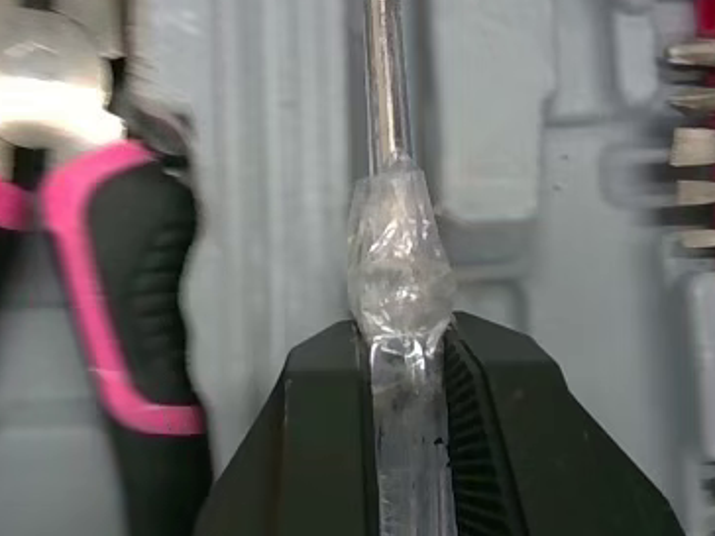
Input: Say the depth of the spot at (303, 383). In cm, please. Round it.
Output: roughly 8 centimetres
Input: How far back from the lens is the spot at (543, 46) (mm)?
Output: roughly 121 millimetres
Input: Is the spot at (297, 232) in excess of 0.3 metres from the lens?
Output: no
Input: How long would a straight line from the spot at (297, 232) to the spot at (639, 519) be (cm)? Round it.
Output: roughly 6 centimetres
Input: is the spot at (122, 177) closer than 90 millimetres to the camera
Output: no
